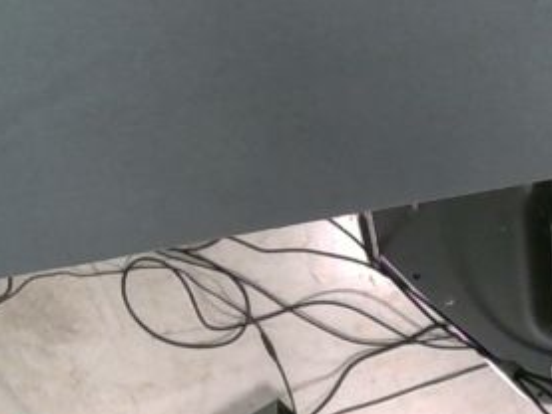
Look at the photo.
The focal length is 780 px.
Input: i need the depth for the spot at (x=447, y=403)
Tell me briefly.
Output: That's 1.55 meters.
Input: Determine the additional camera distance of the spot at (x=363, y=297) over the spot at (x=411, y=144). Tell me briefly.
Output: Something like 1.16 meters.
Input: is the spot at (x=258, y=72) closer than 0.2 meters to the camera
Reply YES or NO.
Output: NO
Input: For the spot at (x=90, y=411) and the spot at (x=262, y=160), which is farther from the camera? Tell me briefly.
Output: The spot at (x=90, y=411), I'd say.
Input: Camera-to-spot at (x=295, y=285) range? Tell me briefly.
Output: Estimated at 1.42 meters.
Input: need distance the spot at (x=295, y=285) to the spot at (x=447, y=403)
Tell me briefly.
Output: My estimate is 0.42 meters.
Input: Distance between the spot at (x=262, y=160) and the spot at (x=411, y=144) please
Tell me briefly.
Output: Looks like 0.05 meters.
